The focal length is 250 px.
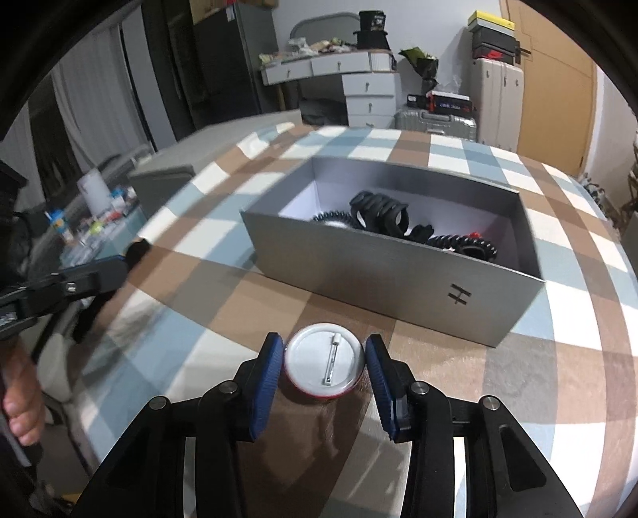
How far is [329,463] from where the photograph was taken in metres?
0.101

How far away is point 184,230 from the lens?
10.97 inches

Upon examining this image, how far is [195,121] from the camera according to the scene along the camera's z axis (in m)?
1.852

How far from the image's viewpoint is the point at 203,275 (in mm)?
213

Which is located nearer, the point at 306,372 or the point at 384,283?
the point at 306,372

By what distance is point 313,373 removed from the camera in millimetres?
112

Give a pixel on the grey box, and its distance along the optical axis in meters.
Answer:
(390,275), 0.129 meters

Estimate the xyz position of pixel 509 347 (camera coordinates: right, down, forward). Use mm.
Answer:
(122, 47, 125)

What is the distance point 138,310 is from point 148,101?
3.138 metres

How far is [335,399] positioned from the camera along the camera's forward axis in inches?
4.96

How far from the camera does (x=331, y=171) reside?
0.207 m

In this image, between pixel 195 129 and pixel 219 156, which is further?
pixel 195 129

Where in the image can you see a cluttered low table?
(106, 234)

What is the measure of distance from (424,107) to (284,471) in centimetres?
158.7

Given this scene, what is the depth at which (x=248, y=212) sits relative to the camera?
149mm

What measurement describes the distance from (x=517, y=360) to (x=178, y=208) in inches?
17.15

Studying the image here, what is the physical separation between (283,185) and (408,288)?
12.3 centimetres

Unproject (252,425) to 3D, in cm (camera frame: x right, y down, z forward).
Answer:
(-2.3, 4.7, 6.6)

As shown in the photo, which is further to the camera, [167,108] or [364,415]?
[167,108]
